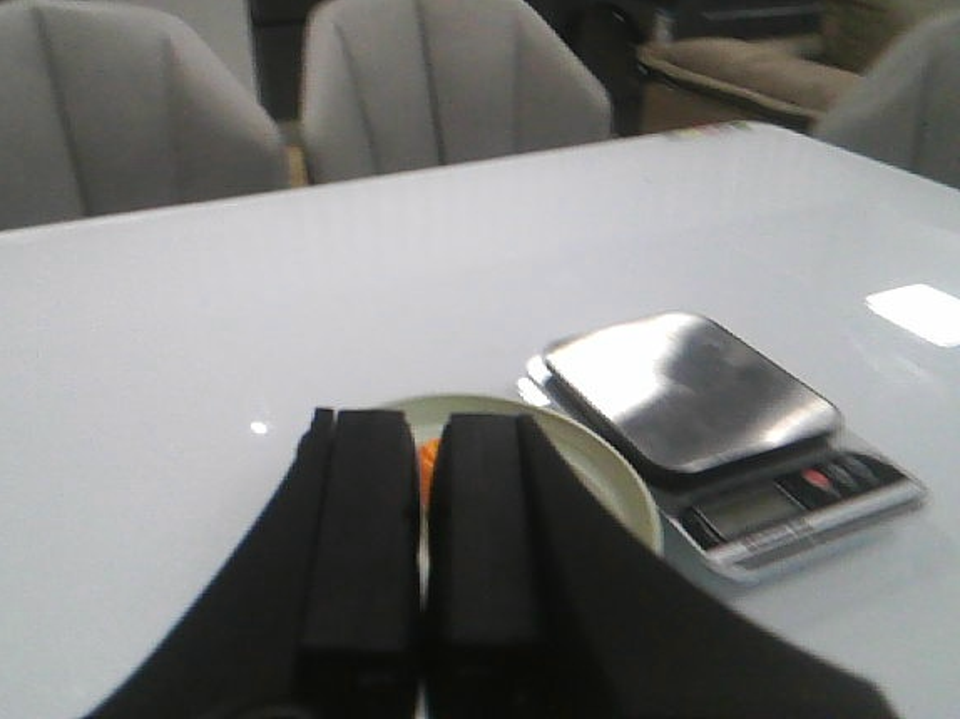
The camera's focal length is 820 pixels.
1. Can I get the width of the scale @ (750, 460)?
19.6 centimeters
